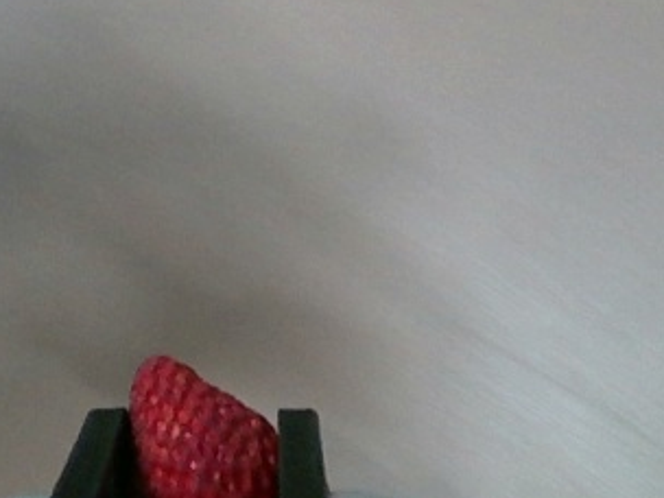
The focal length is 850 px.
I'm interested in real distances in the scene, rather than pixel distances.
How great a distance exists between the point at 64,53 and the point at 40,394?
89mm

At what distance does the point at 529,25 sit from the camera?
0.215 m

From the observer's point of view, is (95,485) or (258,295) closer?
(95,485)

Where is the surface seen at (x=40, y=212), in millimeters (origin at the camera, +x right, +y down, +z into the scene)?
(-76, -9, 215)

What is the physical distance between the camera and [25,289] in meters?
0.216

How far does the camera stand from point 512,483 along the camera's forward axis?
0.727 feet

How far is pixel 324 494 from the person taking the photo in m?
0.134

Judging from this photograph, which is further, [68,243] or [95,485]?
[68,243]

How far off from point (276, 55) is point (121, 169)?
50 millimetres

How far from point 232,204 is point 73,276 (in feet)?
0.149

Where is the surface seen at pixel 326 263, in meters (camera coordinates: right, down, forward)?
(-0.002, 0.003, 0.218)

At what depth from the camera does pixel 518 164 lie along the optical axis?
21.7cm

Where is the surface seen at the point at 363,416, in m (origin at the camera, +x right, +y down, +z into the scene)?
(0.008, 0.041, 0.220)

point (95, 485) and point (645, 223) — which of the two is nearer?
point (95, 485)

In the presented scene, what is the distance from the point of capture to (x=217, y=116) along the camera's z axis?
0.215m

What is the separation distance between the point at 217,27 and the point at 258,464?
118 millimetres

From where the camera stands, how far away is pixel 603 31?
8.46 inches

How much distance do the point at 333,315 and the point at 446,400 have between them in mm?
35

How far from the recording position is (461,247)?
0.715ft

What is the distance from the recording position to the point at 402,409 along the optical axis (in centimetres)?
22.0
